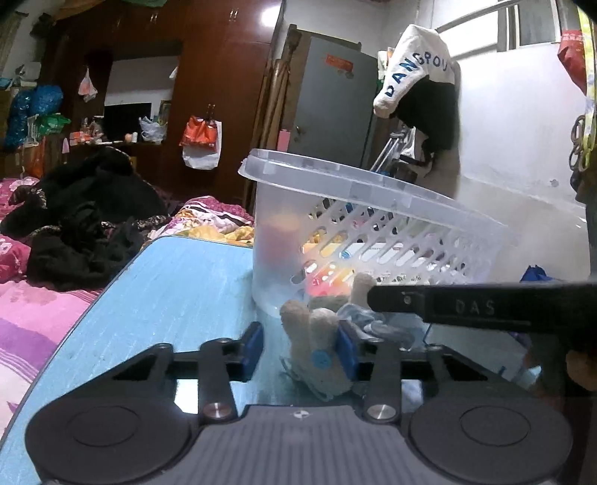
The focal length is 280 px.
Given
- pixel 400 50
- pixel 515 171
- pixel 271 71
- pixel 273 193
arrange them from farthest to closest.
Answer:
pixel 271 71
pixel 400 50
pixel 515 171
pixel 273 193

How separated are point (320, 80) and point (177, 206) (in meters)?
1.884

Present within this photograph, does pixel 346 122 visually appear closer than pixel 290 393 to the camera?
No

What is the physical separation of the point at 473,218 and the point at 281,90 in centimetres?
269.8

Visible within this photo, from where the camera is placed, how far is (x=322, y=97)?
2278 millimetres

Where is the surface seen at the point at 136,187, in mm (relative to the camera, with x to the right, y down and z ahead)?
(-742, -357, 1082)

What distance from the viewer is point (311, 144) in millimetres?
2479

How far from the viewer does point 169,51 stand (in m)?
1.892

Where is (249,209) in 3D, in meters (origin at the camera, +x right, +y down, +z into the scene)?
(-0.454, -0.525, 2.515)

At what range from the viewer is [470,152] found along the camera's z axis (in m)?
1.050

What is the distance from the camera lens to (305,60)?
6.909 feet

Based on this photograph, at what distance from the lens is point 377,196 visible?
179 millimetres

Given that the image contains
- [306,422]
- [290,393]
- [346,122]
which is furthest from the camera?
[346,122]

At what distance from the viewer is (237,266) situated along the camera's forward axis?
1.009 ft

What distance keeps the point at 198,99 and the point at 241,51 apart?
0.561 m

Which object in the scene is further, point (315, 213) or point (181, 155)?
point (181, 155)

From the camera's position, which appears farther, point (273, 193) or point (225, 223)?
point (225, 223)

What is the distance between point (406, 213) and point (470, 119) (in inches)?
52.13

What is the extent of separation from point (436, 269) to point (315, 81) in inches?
103.44

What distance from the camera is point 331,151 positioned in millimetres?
2534

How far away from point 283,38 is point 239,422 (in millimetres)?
3156

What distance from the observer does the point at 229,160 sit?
7.229 feet

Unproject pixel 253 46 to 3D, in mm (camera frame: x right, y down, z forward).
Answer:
(-379, -1842, 1768)
